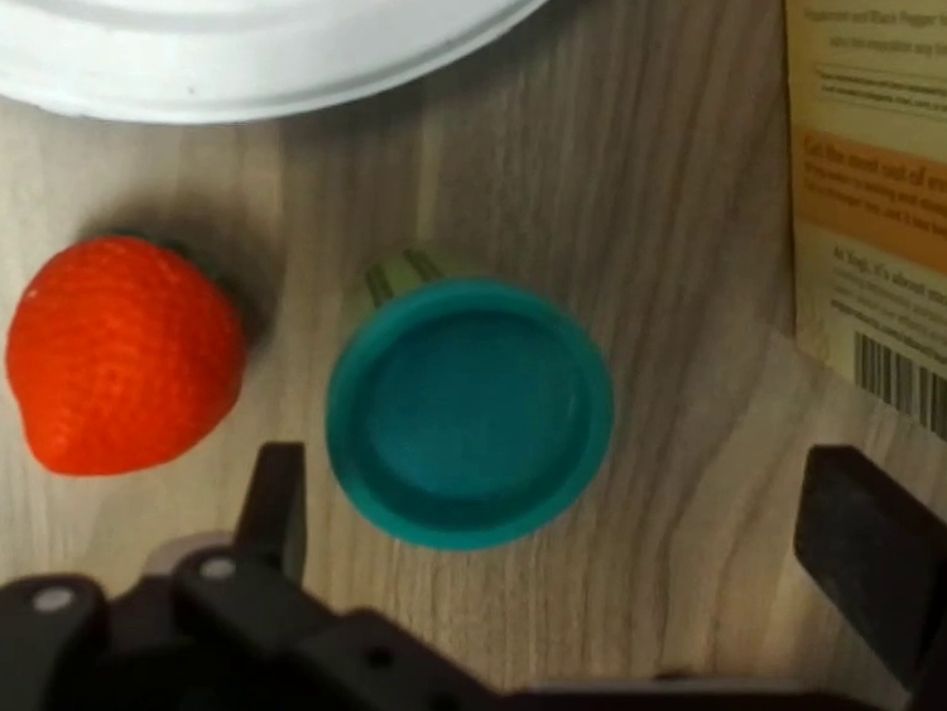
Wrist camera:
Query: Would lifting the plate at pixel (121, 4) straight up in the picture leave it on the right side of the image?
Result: No.
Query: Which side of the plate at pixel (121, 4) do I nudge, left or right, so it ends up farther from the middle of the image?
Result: Right.
